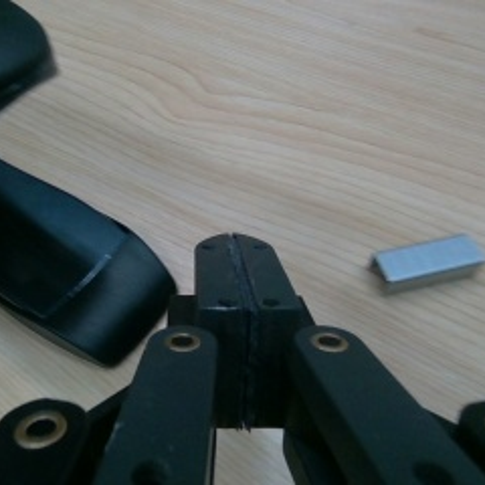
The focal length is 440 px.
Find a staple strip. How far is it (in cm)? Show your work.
Pixel: (431, 261)
Opposite edges: (379, 273), (481, 251)
Apparent size = √((481 − 379)² + (273 − 251)²) = 104 px
Actual size ≈ 3.7 cm
Depth = focal length × actual size / apparent size = 440 × 3.7 / 104 = 15.7 cm
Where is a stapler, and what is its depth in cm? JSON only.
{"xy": [39, 265], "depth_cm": 15.9}
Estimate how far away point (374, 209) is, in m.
0.178
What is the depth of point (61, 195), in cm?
17.9
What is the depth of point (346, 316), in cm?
15.2
